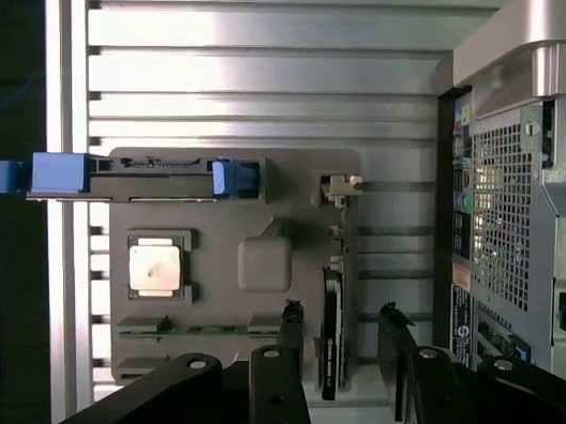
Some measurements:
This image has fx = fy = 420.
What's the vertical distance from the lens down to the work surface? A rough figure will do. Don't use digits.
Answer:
thirty-eight centimetres
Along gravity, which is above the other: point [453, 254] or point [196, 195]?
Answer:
point [196, 195]
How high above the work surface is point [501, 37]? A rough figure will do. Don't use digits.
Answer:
fourteen centimetres
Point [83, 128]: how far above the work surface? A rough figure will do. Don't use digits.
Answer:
zero centimetres
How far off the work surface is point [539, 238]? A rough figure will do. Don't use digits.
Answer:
fifteen centimetres
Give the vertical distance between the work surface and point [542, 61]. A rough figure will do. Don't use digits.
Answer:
sixteen centimetres
